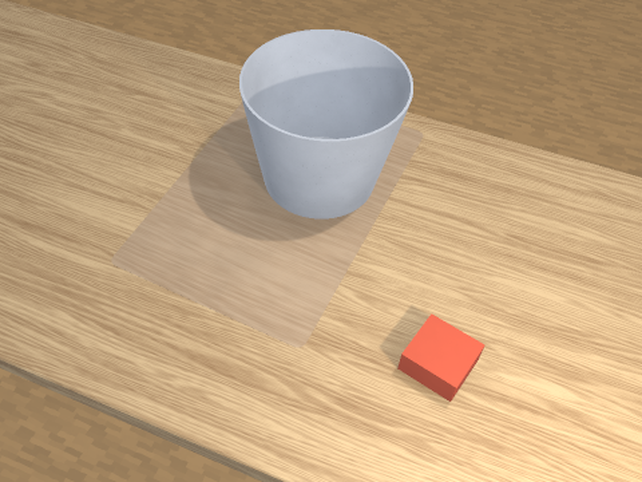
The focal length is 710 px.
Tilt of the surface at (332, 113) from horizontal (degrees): 80 degrees
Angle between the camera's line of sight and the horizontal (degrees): 51 degrees
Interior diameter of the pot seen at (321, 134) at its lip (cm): 19.5 centimeters
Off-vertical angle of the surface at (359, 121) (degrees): 10 degrees
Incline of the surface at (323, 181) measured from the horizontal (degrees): 80 degrees
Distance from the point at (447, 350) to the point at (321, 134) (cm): 37.2 centimeters
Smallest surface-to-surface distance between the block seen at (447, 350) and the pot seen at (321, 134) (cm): 17.9 centimeters
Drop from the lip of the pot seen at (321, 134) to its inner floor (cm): 15.3 centimeters
